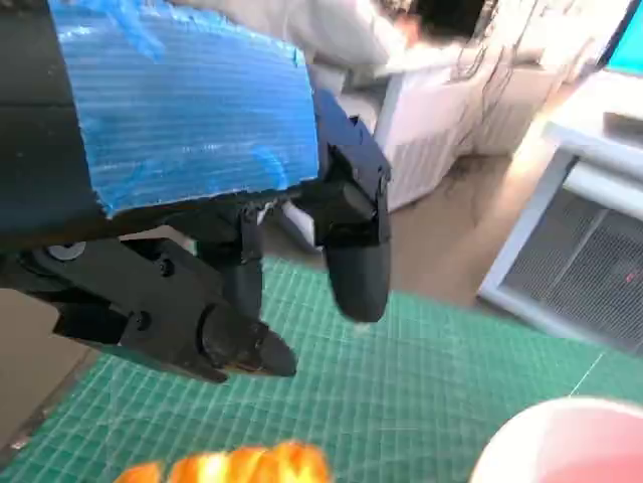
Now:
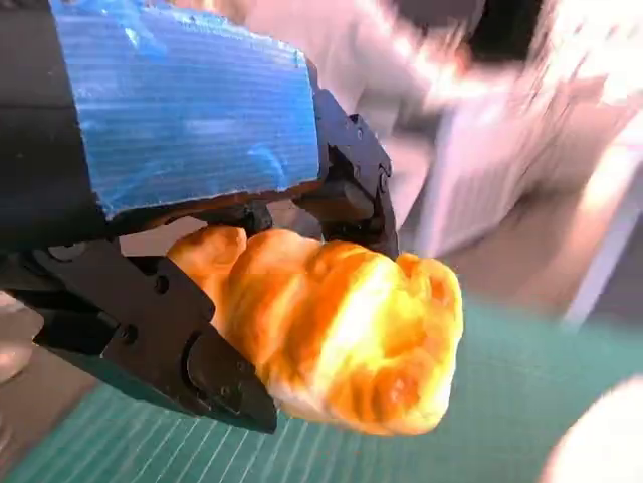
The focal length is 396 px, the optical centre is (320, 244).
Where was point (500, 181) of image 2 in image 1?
[440, 147]
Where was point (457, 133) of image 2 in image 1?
[403, 99]
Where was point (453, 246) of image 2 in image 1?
[393, 208]
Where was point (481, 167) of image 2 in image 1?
[423, 133]
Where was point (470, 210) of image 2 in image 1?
[410, 174]
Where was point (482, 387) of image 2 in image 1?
[420, 371]
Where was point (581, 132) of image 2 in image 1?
[515, 102]
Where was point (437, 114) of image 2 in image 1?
[385, 79]
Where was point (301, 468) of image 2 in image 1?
hidden
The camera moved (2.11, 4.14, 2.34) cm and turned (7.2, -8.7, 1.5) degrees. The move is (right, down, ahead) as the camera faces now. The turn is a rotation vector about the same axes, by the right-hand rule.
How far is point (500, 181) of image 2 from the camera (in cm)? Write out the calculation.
Same point in image 1: (440, 147)
Lens distortion: small
Without the rotation = (440, 147) rotated by (-7.2, 8.7, -1.5) degrees = (504, 190)
Parallax in y = 190 − 181 = 9 px, too small to triangulate
Estimated depth ≈ 196.0 cm
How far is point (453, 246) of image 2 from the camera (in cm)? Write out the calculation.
Same point in image 1: (393, 208)
Lens distortion: small
Without the rotation = (393, 208) rotated by (-7.2, 8.7, -1.5) degrees = (457, 255)
Parallax in y = 255 − 246 = 9 px, too small to triangulate
Estimated depth ≈ 181.5 cm
